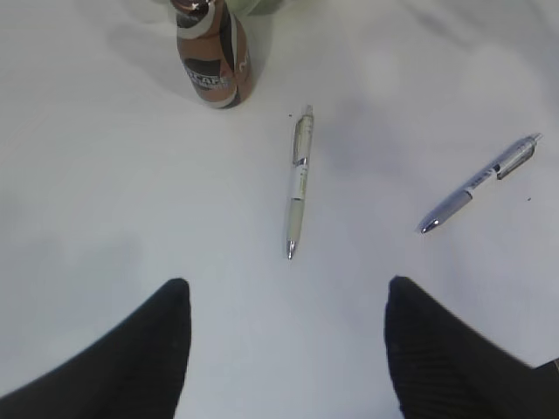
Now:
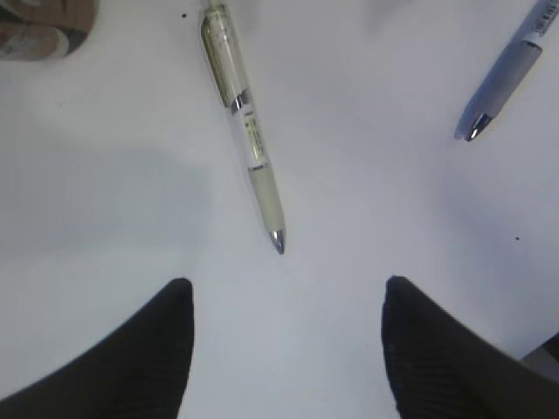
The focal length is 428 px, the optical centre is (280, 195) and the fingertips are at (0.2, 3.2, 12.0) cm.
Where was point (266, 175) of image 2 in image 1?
[300, 205]
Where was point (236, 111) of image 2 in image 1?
[298, 165]
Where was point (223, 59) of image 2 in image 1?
[302, 139]
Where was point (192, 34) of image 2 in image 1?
[290, 126]
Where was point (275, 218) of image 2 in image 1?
[295, 233]
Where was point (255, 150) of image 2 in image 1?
[300, 189]
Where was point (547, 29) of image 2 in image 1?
[476, 187]
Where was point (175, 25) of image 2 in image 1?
[284, 118]
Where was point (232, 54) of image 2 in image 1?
[308, 138]
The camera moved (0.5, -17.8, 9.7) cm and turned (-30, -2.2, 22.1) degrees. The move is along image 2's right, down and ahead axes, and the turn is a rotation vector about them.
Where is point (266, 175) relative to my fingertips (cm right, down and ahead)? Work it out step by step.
Match in image 1: (300, 205)
Lens distortion: small
Without the rotation = (300, 205) rotated by (30, 2.2, -22.1) degrees = (275, -47)
Parallax in y = -47 - 175 = -222 px
Pixels from centre = -47 - 195 = -242 px
Depth = (focal length * move down - pixels from centre * move ahead) / parallax = (428 * (-17.8) - (-242) * 9.7) / (-222) = (-7618.4 - (-2347.4)) / (-222) = -5271 / (-222) = 23.7 cm
Right of the camera = (x - centre x) * depth / focal length = (266 - 280) * 23.7 / 428 = -0.8 cm
Down from the camera = (y - centre y) * depth / focal length = (175 - 195) * 23.7 / 428 = -1.1 cm
From the fingertips = (right, down, depth) - fingertips = (-0.8, -1.1, 23.7) - (0.2, 3.2, 12.0) = (-1.0, -4.3, 11.7) cm
If I closed now, would that point be between the fingertips? no
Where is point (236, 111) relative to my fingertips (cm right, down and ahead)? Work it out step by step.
Match in image 1: (298, 165)
Lens distortion: small
Without the rotation = (298, 165) rotated by (30, 2.2, -22.1) degrees = (255, -97)
Parallax in y = -97 - 111 = -208 px
Pixels from centre = -97 - 195 = -292 px
Depth = (focal length * move down - pixels from centre * move ahead) / parallax = (428 * (-17.8) - (-292) * 9.7) / (-208) = (-7618.4 - (-2832.4)) / (-208) = -4786 / (-208) = 23.0 cm
Right of the camera = (x - centre x) * depth / focal length = (236 - 280) * 23.0 / 428 = -2.4 cm
Down from the camera = (y - centre y) * depth / focal length = (111 - 195) * 23.0 / 428 = -4.5 cm
From the fingertips = (right, down, depth) - fingertips = (-2.4, -4.5, 23.0) - (0.2, 3.2, 12.0) = (-2.6, -7.7, 11.0) cm
If I closed now, would that point be between the fingertips? no
